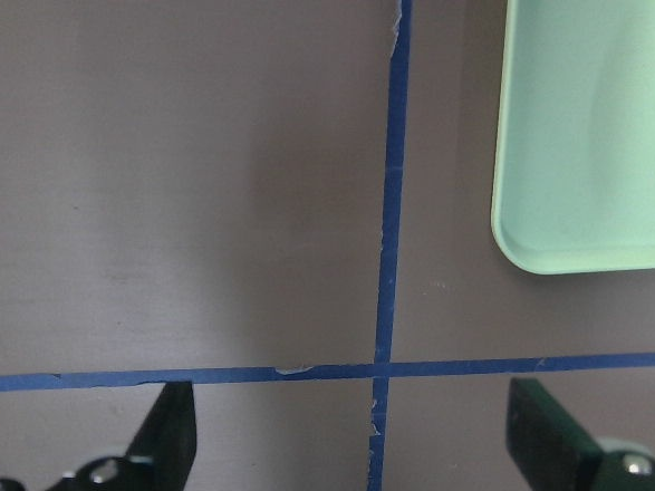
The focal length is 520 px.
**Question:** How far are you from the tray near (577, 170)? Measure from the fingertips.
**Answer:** The tray near (577, 170) is 8.1 inches away.

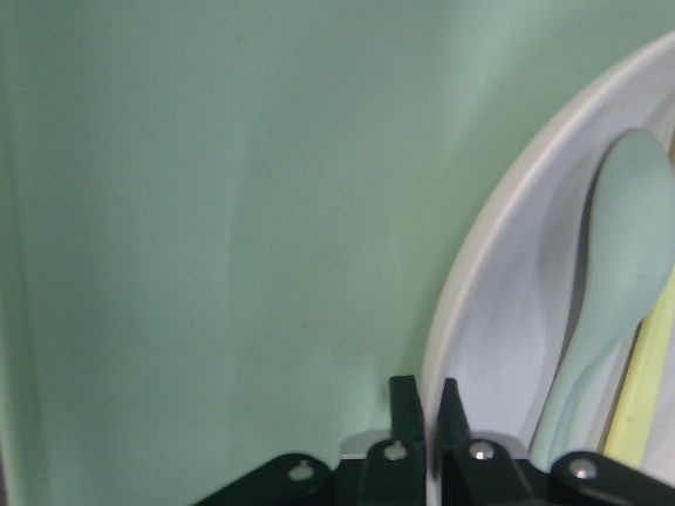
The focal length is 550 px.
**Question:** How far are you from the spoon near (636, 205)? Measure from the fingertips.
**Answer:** The spoon near (636, 205) is 3.5 inches away.

